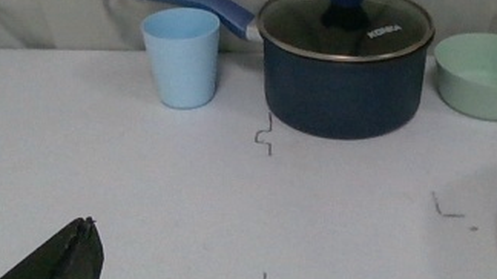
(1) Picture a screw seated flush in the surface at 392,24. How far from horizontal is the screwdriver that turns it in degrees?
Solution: 81°
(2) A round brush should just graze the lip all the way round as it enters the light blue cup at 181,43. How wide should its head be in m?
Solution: 0.07 m
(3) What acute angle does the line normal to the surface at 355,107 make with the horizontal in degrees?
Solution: 8°
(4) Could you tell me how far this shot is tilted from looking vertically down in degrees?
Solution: 55°
